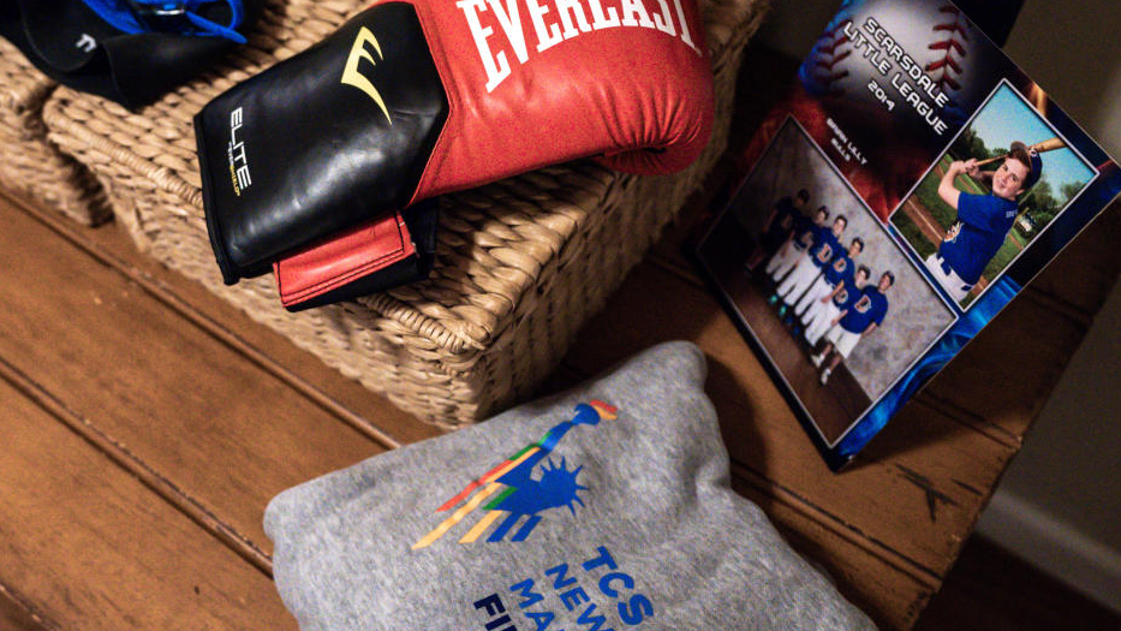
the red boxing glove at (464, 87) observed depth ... 61.2 cm.
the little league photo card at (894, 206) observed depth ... 66.0 cm.
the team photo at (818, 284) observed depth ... 71.9 cm.
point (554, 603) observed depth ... 61.4 cm.
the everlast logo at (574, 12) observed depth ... 61.1 cm.
